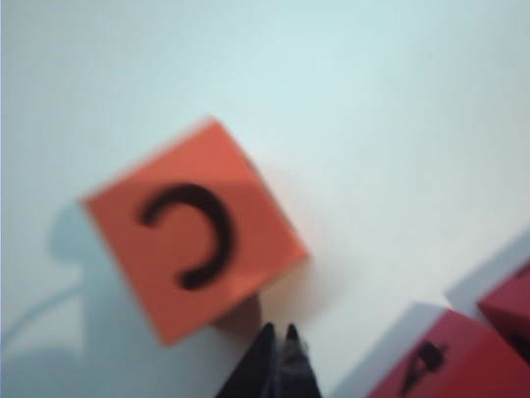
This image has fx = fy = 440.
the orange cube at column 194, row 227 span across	0.05 meters
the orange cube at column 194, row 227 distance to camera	0.13 meters
